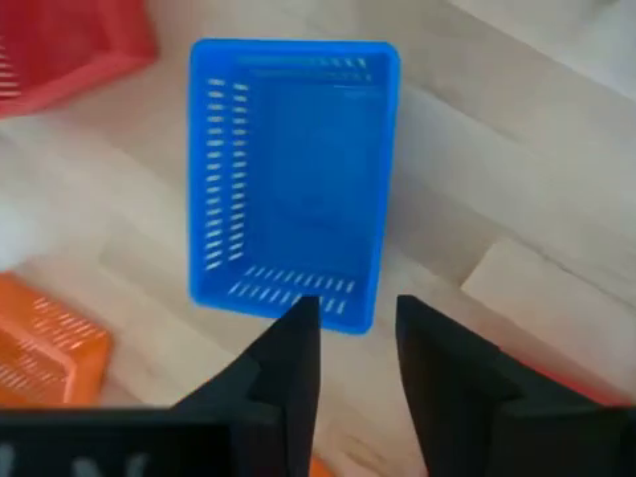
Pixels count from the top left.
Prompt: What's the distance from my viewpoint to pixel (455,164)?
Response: 263 mm

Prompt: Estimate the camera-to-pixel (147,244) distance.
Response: 339 mm

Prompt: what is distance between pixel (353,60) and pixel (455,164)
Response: 95 mm

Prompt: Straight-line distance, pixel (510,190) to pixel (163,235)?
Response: 253 mm

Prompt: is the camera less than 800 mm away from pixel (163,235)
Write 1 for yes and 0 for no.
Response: 1

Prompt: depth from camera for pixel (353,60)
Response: 214 mm

